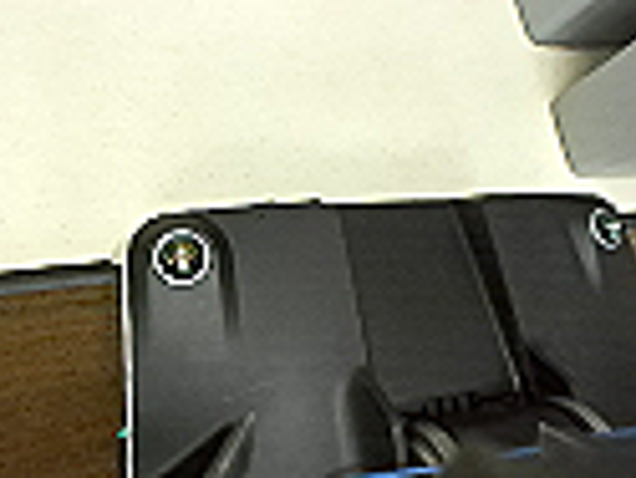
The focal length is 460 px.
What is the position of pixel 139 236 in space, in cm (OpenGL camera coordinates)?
(-17.1, 0.3, -44.5)

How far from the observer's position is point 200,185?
2.492 ft

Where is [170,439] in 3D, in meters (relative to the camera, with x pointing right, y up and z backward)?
(-0.129, -0.177, -0.406)

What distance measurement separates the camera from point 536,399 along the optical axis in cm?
46.6

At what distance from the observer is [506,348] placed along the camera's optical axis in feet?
1.758

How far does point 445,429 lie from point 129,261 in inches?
12.80

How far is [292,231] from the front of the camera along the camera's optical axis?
1.620 ft

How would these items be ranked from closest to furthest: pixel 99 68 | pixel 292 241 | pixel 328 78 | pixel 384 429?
pixel 384 429
pixel 292 241
pixel 99 68
pixel 328 78

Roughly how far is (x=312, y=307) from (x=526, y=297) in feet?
0.853

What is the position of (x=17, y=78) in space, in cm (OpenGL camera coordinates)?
(-46.8, 25.1, -72.3)

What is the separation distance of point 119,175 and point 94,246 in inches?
4.71

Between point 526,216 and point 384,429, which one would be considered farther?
point 526,216

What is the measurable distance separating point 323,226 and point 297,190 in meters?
0.314

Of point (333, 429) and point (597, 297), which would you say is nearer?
point (333, 429)

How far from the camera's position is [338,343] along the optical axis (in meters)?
0.465

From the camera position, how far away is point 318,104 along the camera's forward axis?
0.865 metres

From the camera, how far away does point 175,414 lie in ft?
1.355

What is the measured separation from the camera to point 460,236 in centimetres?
59.4

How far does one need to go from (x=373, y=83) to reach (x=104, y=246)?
1.898 feet

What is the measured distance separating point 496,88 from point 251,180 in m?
0.590

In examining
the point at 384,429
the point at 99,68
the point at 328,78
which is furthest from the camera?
the point at 328,78

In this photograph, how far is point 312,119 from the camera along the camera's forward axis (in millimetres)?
854

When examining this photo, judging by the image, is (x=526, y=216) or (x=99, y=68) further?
(x=99, y=68)
